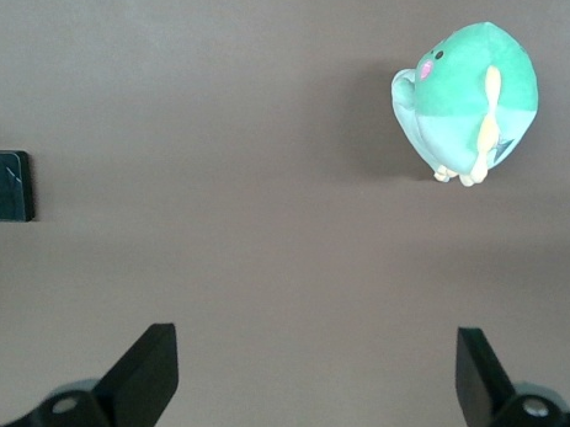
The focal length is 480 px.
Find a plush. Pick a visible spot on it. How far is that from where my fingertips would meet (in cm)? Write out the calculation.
Where the fingertips would meet: pixel (321, 338), depth ≈ 16.4 cm
Plush: pixel (465, 107), depth ≈ 37.8 cm
Forward = object depth − fingertip depth = 37.8 − 16.4 = 21.4 cm
Right of the fingertips ≈ 10.1 cm
Down from the fingertips ≈ -10.6 cm
Straight-line distance = √(forward² + right² + down²) = √(21.4² + 10.1² + (-10.6)²) = 25.9 cm
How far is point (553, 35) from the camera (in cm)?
53.8
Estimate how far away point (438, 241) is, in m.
0.58
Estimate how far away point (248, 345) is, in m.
0.60
